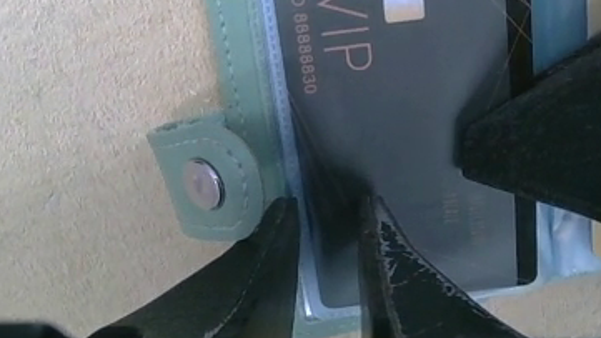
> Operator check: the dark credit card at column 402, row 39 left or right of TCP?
right
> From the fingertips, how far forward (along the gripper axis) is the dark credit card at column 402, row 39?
About 2.6 cm, forward only.
